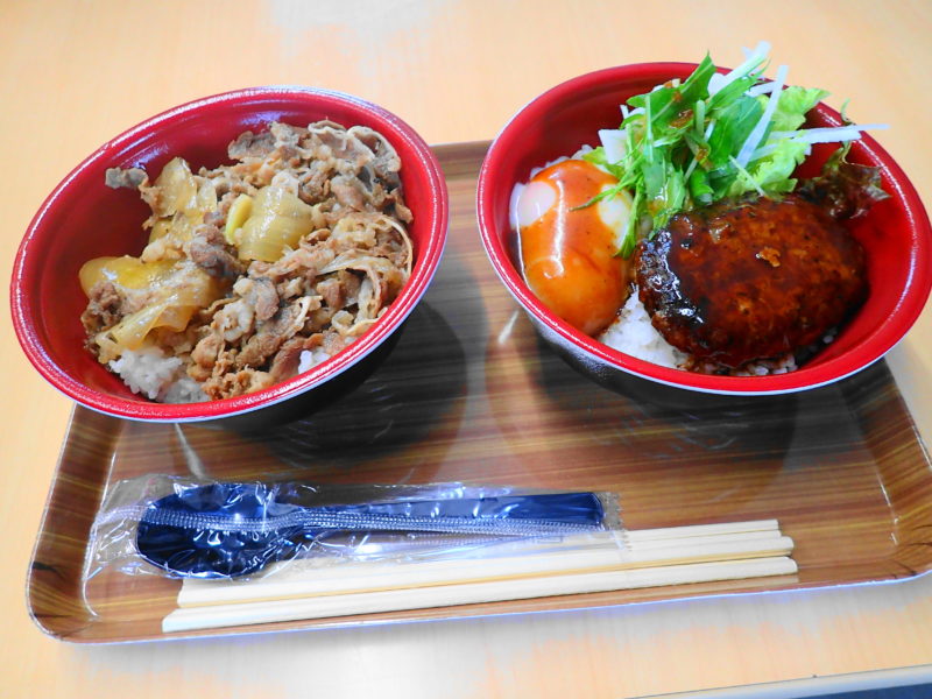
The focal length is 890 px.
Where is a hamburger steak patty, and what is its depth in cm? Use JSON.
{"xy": [750, 279], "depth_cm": 30.1}
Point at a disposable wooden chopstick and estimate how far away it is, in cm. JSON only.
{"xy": [470, 594], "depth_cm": 28.3}
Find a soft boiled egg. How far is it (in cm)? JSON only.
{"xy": [574, 244], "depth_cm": 32.6}
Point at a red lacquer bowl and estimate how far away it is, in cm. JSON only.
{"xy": [122, 233], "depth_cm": 34.6}
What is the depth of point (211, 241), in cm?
31.7
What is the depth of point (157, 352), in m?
0.315
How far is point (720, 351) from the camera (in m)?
0.302
